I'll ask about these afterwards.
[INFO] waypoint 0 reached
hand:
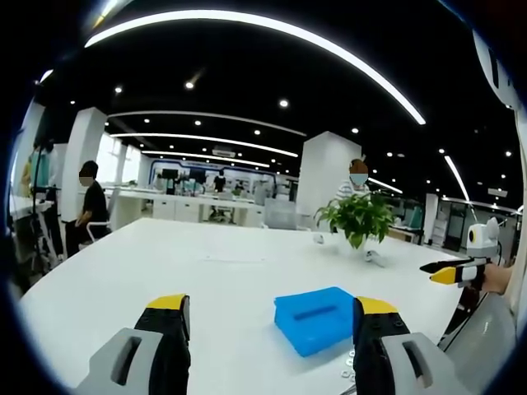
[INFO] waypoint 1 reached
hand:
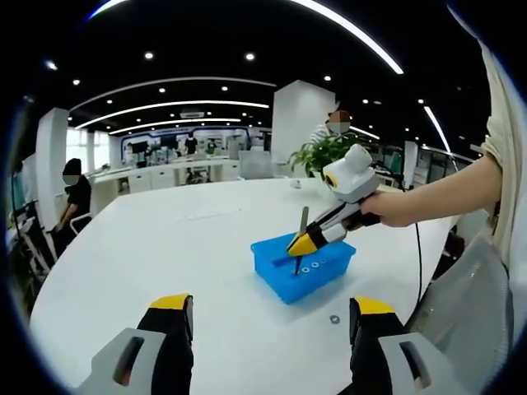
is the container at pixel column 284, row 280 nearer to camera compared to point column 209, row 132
Yes
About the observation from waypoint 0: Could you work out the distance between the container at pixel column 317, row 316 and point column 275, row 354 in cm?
14.3 centimeters
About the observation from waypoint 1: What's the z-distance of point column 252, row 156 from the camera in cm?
231.1 centimeters
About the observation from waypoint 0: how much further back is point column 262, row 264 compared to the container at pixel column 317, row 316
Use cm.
27.7 centimeters
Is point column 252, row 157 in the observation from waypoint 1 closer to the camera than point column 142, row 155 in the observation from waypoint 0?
Yes
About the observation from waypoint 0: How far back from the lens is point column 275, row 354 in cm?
21.1 centimeters
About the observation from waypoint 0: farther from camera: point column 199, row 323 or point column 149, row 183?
Point column 149, row 183
